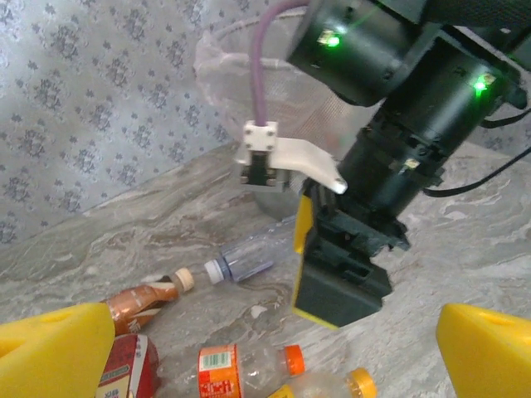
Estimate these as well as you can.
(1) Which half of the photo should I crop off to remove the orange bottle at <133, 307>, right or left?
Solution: left
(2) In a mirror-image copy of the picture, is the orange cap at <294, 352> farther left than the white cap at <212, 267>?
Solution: yes
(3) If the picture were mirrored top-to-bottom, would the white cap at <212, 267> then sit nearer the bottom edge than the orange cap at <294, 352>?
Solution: yes
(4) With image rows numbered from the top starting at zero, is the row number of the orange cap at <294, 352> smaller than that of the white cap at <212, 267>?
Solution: no
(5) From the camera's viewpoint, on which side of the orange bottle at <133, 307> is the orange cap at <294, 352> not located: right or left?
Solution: left
